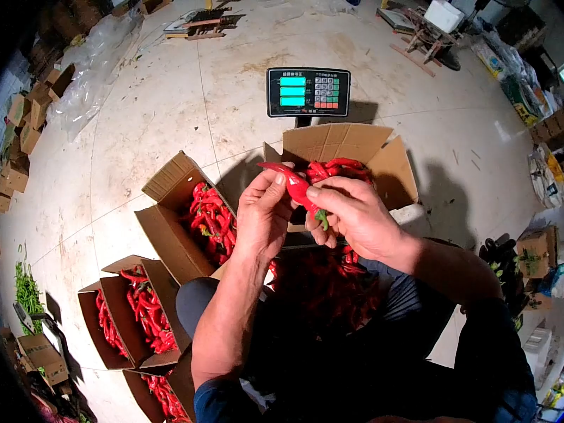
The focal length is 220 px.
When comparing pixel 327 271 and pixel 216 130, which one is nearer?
pixel 327 271

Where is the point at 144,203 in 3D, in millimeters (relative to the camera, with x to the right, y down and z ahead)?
(-617, -36, 824)

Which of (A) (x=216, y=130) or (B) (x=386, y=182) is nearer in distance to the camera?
(B) (x=386, y=182)

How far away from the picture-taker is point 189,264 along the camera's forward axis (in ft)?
1.769

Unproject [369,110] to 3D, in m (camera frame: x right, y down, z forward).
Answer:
(0.408, -0.484, 0.887)

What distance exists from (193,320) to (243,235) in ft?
0.696

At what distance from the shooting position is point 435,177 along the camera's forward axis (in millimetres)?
810

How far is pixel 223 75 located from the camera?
935 millimetres

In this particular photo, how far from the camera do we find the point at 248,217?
0.921 feet

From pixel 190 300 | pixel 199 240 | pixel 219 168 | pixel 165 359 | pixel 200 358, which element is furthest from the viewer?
pixel 219 168

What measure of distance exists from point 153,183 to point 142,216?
102 mm

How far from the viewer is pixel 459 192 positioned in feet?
2.563

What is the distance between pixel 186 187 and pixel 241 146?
11.32 inches

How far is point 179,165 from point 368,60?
1128 mm

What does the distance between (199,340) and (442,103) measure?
4.901ft

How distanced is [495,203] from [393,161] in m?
0.982

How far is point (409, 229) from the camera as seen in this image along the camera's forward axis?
2.649 feet

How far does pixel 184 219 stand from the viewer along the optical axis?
2.234 ft

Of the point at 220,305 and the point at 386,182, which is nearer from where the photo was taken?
the point at 220,305

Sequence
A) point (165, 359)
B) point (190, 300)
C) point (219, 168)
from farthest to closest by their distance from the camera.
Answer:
1. point (219, 168)
2. point (165, 359)
3. point (190, 300)

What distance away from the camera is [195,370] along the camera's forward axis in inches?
10.07

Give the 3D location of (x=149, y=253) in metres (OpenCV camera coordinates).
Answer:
(-0.554, 0.170, 0.761)

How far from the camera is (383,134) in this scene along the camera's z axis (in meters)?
0.485
